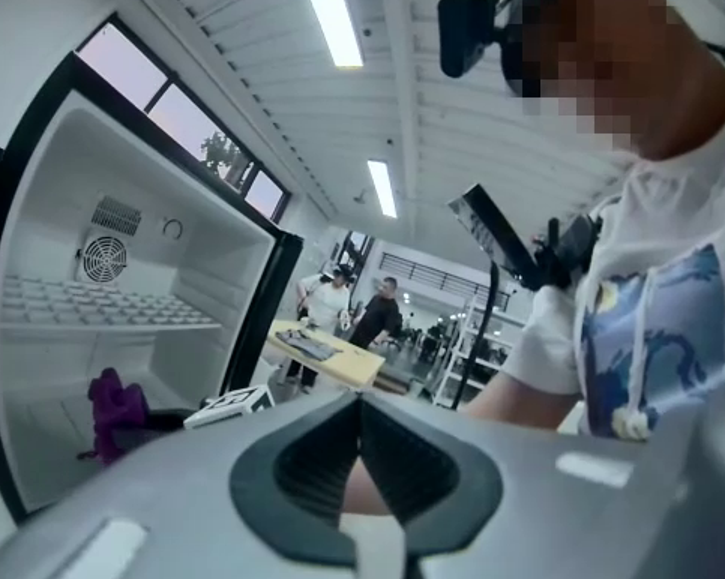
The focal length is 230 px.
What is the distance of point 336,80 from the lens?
4.743ft

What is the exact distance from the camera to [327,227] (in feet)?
14.204

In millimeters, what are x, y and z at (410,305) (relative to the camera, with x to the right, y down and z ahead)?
(909, 298, 4240)

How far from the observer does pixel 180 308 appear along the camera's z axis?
33.6 cm

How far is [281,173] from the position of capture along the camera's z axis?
3.012 metres

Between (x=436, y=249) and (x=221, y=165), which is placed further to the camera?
(x=436, y=249)

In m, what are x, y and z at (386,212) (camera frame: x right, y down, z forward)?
(0.314, -0.997, 2.825)

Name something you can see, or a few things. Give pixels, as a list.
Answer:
- fridge (96, 312)

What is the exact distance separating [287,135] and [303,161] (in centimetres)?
53.3

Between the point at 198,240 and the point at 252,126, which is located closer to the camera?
the point at 198,240

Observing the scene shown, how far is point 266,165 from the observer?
2.881 meters

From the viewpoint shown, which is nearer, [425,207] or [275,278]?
[275,278]

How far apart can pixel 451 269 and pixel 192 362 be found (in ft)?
13.749

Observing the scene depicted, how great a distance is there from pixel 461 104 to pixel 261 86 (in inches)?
73.42

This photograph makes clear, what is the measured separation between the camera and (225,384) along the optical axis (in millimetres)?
371

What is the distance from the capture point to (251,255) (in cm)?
37.3

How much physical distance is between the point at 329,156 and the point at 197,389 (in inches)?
117.99

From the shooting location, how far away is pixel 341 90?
1.550m
